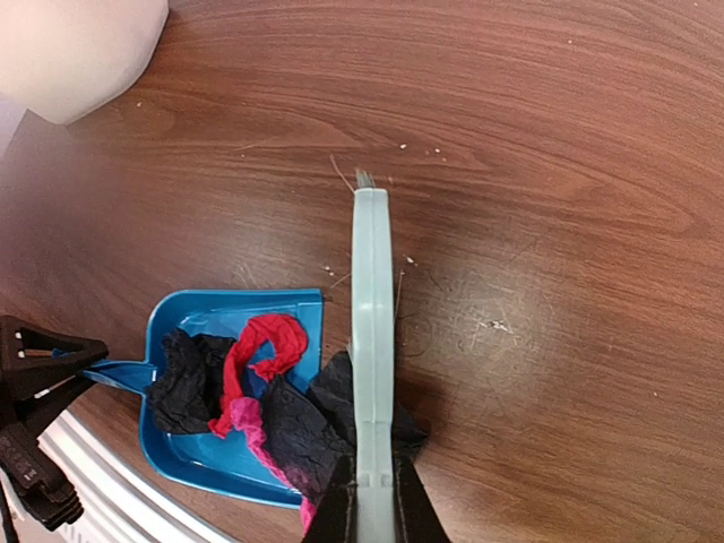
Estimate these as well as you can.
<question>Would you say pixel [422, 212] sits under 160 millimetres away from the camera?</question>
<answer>No.</answer>
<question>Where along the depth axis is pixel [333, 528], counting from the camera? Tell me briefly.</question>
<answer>62 millimetres or so.</answer>
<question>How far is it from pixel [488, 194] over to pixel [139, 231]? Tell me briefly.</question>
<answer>Around 260 millimetres, point to point.</answer>
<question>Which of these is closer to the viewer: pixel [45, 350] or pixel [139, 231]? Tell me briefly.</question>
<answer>Closer: pixel [45, 350]</answer>
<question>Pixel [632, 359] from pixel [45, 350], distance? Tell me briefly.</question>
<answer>360 millimetres or so.</answer>
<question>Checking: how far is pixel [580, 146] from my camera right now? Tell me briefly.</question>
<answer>It's roughly 209 millimetres from the lens.</answer>
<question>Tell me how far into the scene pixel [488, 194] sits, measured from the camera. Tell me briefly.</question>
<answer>Its depth is about 215 millimetres.</answer>
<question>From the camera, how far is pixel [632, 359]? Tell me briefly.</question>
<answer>Around 172 millimetres.</answer>
